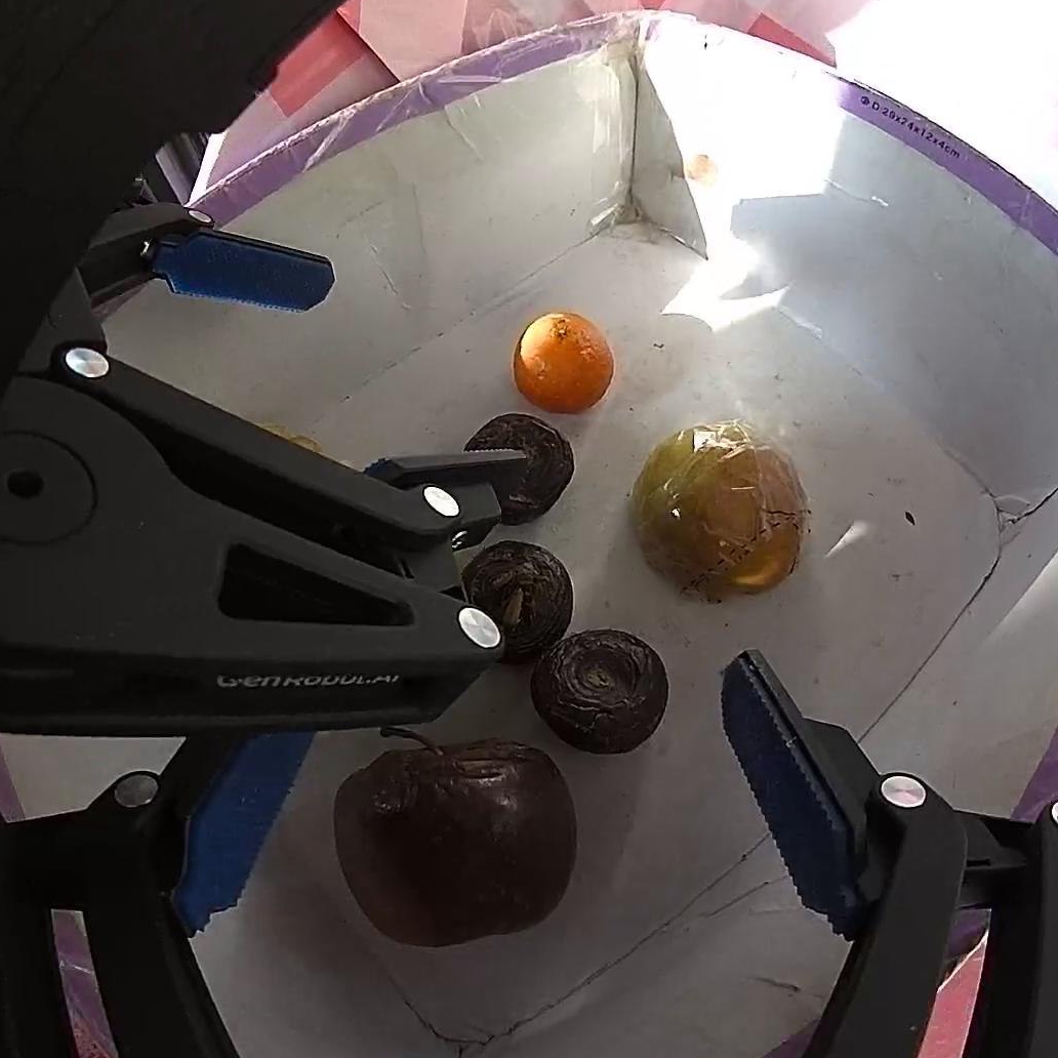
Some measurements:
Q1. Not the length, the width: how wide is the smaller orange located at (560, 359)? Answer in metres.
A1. 0.038 metres.

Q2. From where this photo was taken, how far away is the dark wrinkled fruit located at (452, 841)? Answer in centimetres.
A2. 13.6 centimetres.

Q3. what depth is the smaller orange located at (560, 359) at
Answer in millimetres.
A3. 231 millimetres.

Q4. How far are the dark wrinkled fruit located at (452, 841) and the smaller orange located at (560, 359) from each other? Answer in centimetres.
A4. 16.7 centimetres.

